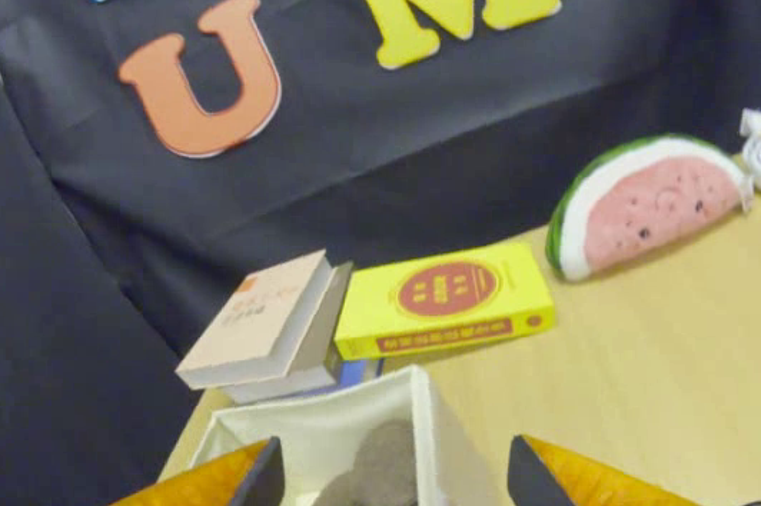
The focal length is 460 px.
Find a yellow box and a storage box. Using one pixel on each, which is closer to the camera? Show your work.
Yellow box: pixel (468, 296), depth ≈ 57.0 cm
Storage box: pixel (321, 425), depth ≈ 33.5 cm
Comparison: 33.5 < 57.0
Closer: storage box
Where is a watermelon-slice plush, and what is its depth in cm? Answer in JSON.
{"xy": [664, 186], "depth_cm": 52.8}
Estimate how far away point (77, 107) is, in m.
0.784
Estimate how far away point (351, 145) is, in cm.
83.0
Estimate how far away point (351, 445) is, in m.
0.341
